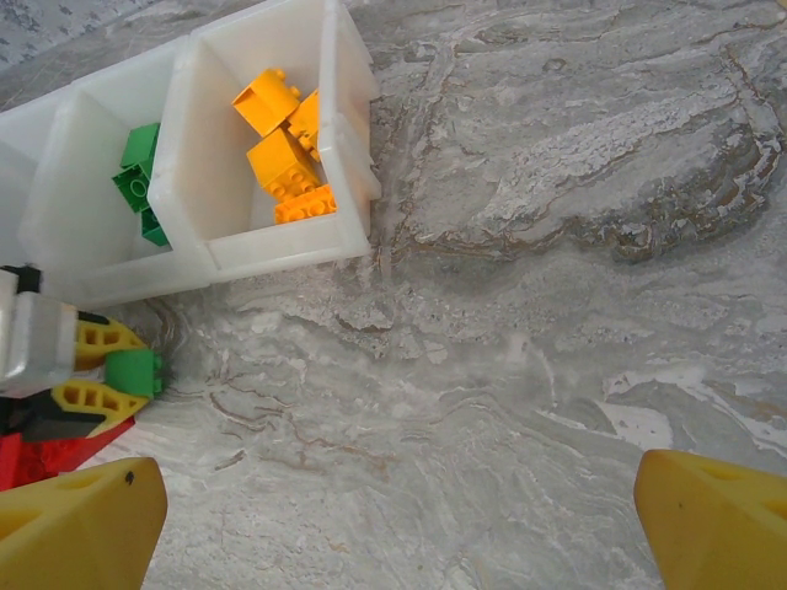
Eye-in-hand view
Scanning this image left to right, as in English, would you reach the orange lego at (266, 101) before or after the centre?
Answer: before
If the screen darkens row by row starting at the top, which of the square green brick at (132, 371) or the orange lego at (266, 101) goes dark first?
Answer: the orange lego
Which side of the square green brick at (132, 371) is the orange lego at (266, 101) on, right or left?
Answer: right
